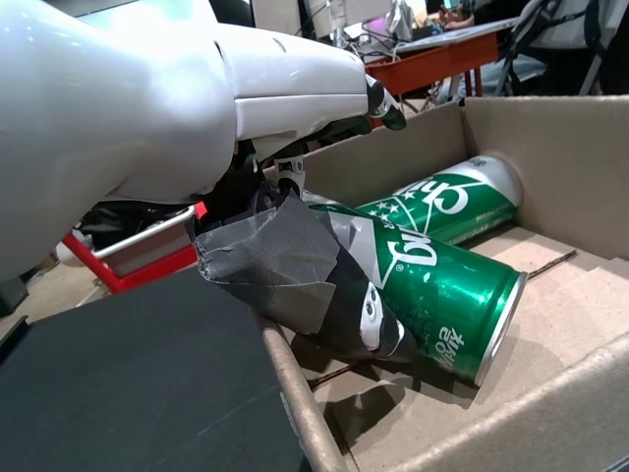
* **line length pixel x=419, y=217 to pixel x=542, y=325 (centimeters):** 9
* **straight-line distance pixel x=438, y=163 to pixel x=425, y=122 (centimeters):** 3
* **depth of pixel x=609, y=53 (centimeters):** 128
